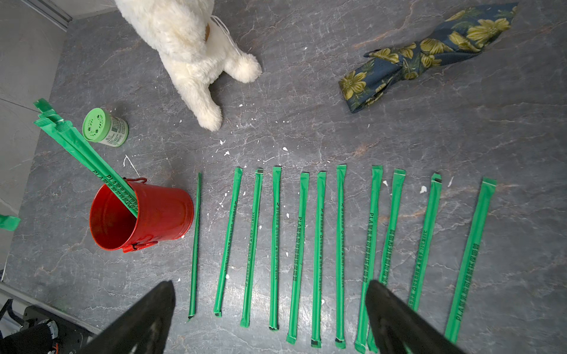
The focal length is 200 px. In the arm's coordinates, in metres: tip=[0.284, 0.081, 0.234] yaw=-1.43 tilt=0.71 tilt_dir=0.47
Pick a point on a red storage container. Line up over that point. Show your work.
Red storage container: at (165, 214)
Going straight down, the gripper lands at: (312, 242)
Error right in the image ≈ -0.221 m
Error up in the image ≈ 0.037 m
Image right, in the arm's axes = (cos(yaw), sin(yaw)) = (cos(-1.43), sin(-1.43)) = (0.140, -0.990)
Image up, in the arm's axes = (-sin(yaw), cos(yaw)) = (0.990, 0.140)
Move = error right × image right + error up × image up = -0.221 × (0.140, -0.990) + 0.037 × (0.990, 0.140) = (0.006, 0.224) m
Goal = tip + move = (0.284, 0.081) + (0.006, 0.224) = (0.290, 0.305) m
Length of the move = √(0.006² + 0.224²) = 0.224 m
Lined up already (within 0.02 m)? 0.224 ≥ 0.02, so no
